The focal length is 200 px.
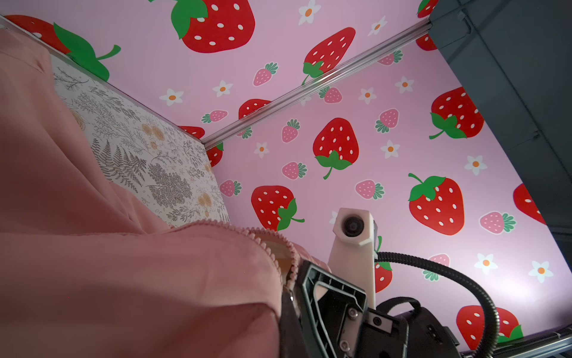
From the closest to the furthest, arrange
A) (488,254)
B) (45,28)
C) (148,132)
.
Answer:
(45,28) → (148,132) → (488,254)

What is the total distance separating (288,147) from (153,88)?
45.4cm

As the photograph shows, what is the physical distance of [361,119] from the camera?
734 mm

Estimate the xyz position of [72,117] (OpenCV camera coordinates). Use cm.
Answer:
(-24.1, -7.7, 23.5)

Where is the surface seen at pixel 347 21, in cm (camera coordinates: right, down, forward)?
(20.1, -44.8, 57.6)

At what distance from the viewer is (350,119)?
2.434 feet

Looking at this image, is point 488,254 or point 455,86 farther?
point 455,86

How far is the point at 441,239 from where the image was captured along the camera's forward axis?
0.650m

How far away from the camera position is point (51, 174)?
0.619 feet

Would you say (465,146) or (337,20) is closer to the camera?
(337,20)

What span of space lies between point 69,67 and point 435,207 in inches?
38.13

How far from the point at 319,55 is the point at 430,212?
0.606 metres

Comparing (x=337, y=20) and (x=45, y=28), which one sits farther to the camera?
(x=337, y=20)

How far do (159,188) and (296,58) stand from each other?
52.7 cm

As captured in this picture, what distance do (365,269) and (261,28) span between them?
546 millimetres

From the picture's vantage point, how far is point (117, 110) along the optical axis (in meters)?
0.410

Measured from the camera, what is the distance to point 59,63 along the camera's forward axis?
32.7 cm

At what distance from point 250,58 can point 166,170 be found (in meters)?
0.360

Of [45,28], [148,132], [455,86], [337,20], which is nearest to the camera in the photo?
[45,28]

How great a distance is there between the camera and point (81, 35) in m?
0.352

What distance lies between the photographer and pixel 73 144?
22.5 cm

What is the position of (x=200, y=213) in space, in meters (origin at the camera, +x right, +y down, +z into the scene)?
(-0.214, 0.066, 0.552)

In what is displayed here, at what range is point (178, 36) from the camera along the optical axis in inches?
16.73
